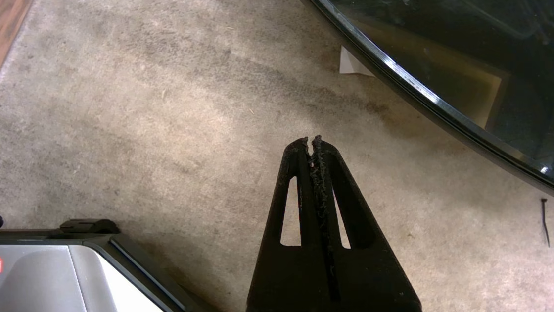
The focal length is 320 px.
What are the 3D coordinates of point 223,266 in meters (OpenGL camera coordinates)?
(-0.095, -0.194, -0.573)

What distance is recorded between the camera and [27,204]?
58.7 cm

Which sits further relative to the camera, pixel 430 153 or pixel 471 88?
pixel 430 153

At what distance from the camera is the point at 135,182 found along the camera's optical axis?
589mm

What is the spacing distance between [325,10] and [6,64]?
701mm

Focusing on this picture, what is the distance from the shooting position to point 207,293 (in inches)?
22.43

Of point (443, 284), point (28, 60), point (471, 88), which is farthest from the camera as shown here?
point (28, 60)

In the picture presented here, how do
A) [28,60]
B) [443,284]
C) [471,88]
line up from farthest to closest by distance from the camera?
[28,60]
[443,284]
[471,88]

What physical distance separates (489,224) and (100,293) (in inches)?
24.20

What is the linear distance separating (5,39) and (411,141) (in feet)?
2.576

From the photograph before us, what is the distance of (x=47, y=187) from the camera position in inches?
23.24

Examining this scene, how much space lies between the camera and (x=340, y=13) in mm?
175

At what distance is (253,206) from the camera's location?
1.907 feet

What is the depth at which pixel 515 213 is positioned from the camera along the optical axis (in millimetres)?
573

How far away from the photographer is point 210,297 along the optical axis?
1.866 ft

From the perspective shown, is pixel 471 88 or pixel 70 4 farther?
pixel 70 4

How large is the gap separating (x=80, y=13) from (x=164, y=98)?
0.772ft

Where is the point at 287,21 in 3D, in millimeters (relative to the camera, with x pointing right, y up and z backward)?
(19, 250, -604)

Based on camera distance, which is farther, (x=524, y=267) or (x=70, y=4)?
(x=70, y=4)

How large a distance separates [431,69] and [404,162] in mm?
436

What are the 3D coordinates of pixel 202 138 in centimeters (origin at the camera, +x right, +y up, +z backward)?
(-13.6, 3.3, -59.2)

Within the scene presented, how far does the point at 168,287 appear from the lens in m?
0.379

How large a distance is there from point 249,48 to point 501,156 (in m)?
0.504
